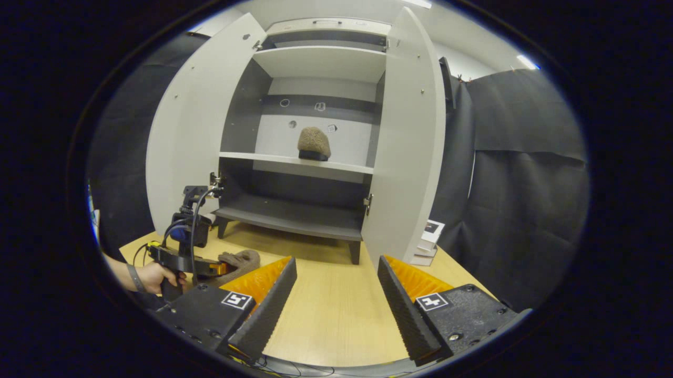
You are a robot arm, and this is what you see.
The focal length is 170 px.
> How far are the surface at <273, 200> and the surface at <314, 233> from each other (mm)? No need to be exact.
292 mm.
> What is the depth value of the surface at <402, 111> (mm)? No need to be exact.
242 mm.
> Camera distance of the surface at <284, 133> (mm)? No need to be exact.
644 mm.
